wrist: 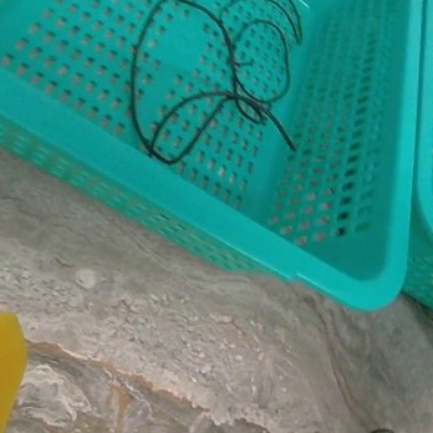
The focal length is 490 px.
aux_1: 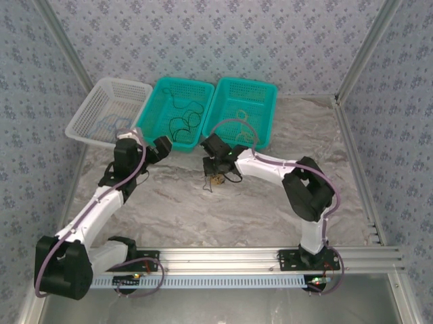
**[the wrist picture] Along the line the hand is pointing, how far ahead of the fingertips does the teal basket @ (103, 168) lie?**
3.2 inches

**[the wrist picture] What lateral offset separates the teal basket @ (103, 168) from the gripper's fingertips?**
left 2.2 inches

